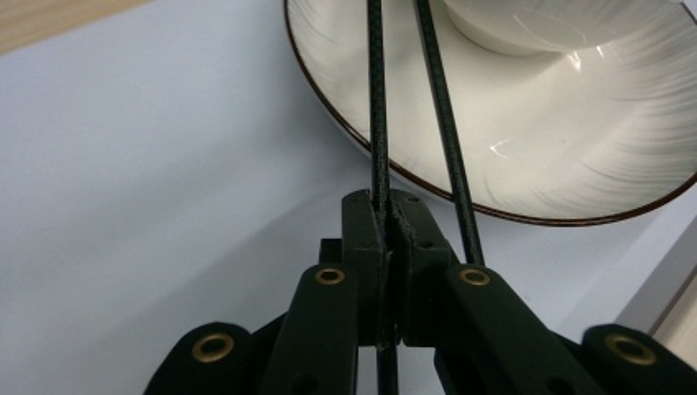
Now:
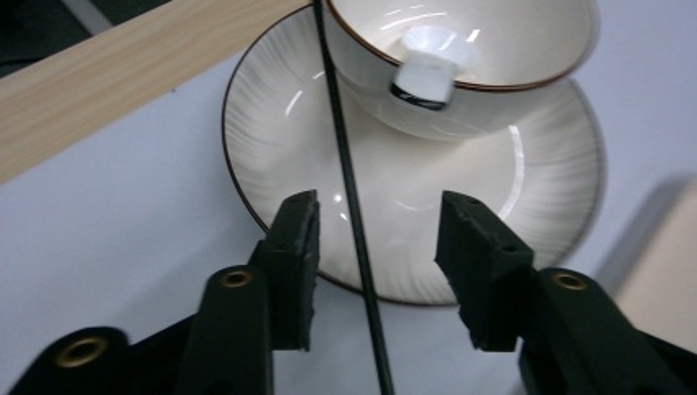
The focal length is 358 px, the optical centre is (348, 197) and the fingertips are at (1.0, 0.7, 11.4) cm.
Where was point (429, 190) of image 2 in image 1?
[508, 117]
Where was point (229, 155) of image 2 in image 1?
[293, 32]
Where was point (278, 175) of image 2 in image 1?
[342, 73]
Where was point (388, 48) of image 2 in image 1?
out of view
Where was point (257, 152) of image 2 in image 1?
[316, 44]
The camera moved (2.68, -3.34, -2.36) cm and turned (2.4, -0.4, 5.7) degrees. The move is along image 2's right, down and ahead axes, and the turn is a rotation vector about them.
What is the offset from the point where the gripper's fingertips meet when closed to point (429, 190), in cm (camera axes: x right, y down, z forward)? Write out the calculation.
Match in image 1: (508, 117)
Lens distortion: small
Without the rotation = (508, 117) rotated by (-2.4, 0.4, -5.7) degrees = (502, 117)
Shift in x = 502 - 429 = 73 px
Pixels from centre = 502 - 348 = 154 px
Depth = (focal length * move right - pixels from centre * move ahead) / shift = (358 * 2.68 - 154 * (-2.36)) / 73 = (959.44 - (-363.44)) / 73 = 1322.88 / 73 = 18.1 cm
Right of the camera = (x - centre x) * depth / focal length = (429 - 348) * 18.1 / 358 = 4.1 cm
Down from the camera = (y - centre y) * depth / focal length = (190 - 197) * 18.1 / 358 = -0.4 cm
From the fingertips = (right, down, depth) - fingertips = (4.1, -0.4, 18.1) - (1.0, 0.7, 11.4) = (3.1, -1.1, 6.7) cm
Between the fingers? no
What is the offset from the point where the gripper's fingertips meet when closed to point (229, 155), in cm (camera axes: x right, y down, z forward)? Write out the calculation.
Match in image 1: (293, 32)
Lens distortion: small
Without the rotation = (293, 32) rotated by (-2.4, 0.4, -5.7) degrees = (281, 56)
Shift in y = 56 - 155 = -99 px
Pixels from centre = 56 - 197 = -141 px
Depth = (focal length * move down - pixels from centre * move ahead) / shift = (358 * (-3.34) - (-141) * (-2.36)) / (-99) = (-1195.72 - 332.76) / (-99) = -1528.48 / (-99) = 15.4 cm
Right of the camera = (x - centre x) * depth / focal length = (229 - 348) * 15.4 / 358 = -5.1 cm
Down from the camera = (y - centre y) * depth / focal length = (155 - 197) * 15.4 / 358 = -1.8 cm
From the fingertips = (right, down, depth) - fingertips = (-5.1, -1.8, 15.4) - (1.0, 0.7, 11.4) = (-6.1, -2.5, 4.0) cm
Between the fingers? no
